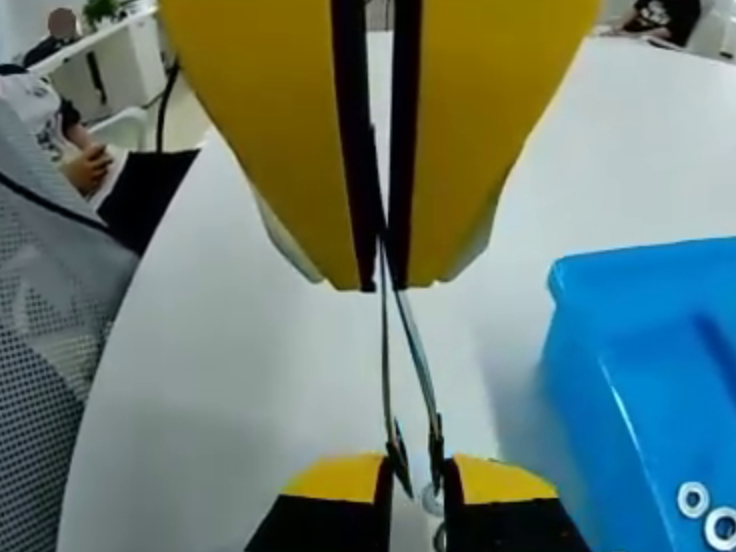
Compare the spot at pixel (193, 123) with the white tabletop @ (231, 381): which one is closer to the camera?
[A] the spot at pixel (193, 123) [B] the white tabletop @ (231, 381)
[B] the white tabletop @ (231, 381)
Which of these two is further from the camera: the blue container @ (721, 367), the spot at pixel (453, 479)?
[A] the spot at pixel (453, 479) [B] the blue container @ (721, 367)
[B] the blue container @ (721, 367)
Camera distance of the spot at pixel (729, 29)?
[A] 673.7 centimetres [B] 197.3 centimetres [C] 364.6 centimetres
[B] 197.3 centimetres
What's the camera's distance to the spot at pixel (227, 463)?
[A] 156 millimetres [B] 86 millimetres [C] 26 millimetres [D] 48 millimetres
[A] 156 millimetres
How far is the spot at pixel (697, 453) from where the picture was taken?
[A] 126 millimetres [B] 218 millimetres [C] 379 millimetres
[A] 126 millimetres
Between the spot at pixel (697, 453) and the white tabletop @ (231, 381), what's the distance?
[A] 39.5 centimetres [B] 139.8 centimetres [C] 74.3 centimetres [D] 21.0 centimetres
[D] 21.0 centimetres
